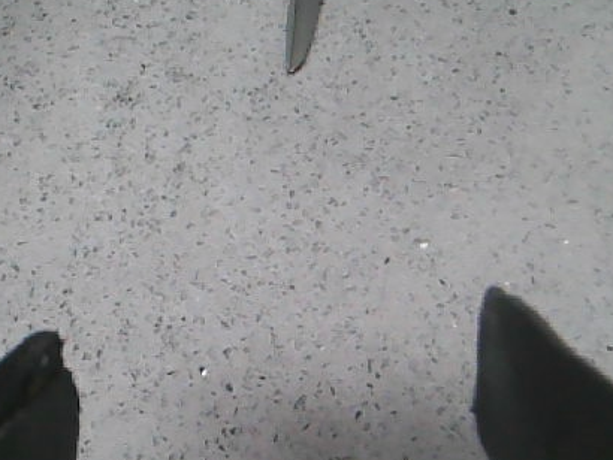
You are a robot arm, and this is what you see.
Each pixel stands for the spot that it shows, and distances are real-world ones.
Between pixel (449, 420) and pixel (59, 353), the distance is 0.164 meters.
The Euclidean distance from pixel (304, 72) to pixel (586, 296) measures 0.131 meters.
Measured from the camera, the closer of pixel (59, 353) and pixel (449, 420) is pixel (59, 353).
The distance between the lens and pixel (109, 115) is 0.263 meters.
Along the camera's viewing axis, pixel (304, 72) is 0.285 meters out.
distance from pixel (552, 314) to pixel (109, 115) is roughly 0.171 meters
From where the picture was taken, pixel (202, 272) is about 0.247 meters away.
